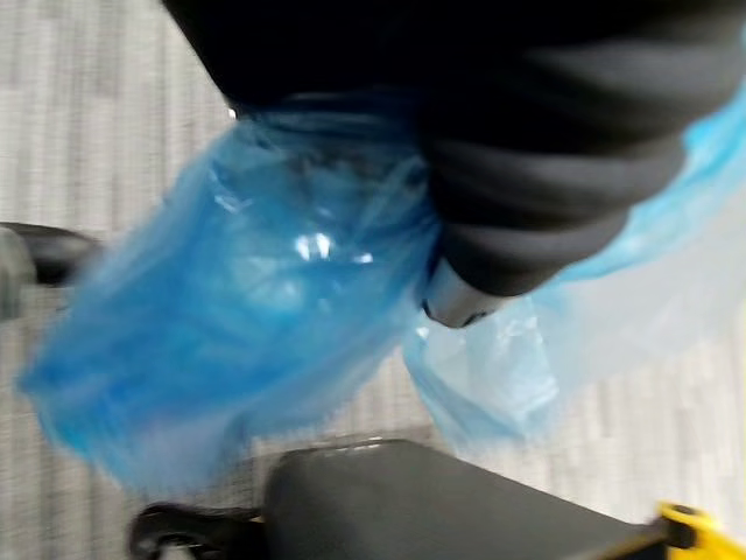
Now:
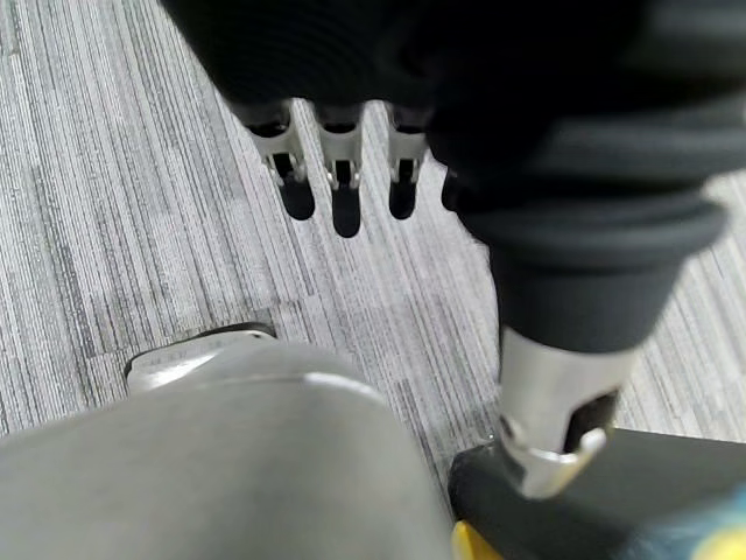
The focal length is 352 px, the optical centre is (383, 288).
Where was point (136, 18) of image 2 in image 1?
out of view
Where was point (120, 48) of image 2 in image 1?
out of view
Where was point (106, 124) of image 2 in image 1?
out of view
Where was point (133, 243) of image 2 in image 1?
out of view
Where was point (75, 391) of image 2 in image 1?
out of view
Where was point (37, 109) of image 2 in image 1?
out of view
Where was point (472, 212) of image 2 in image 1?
on the gripper
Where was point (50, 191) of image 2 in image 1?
out of view
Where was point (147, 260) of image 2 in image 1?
out of view
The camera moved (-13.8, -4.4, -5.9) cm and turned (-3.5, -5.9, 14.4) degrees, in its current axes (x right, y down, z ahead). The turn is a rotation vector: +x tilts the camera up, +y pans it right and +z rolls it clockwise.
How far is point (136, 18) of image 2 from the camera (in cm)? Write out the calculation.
In image 1: out of view, so can't triangulate
Depth ≈ 53.5 cm
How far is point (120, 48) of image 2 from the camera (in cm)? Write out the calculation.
In image 1: out of view, so can't triangulate
Depth ≈ 52.2 cm
